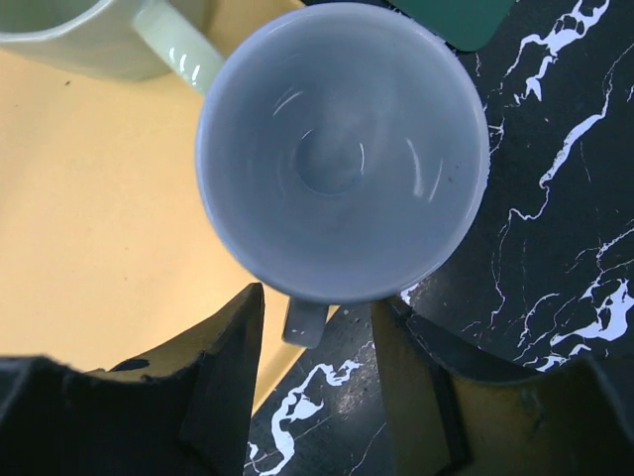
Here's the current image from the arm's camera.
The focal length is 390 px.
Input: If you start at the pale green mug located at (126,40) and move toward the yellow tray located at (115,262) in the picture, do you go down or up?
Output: down
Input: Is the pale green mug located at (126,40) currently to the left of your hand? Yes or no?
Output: Yes
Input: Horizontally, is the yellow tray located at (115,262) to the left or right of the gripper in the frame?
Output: left
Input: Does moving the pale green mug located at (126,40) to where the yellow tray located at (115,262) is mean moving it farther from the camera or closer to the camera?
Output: farther
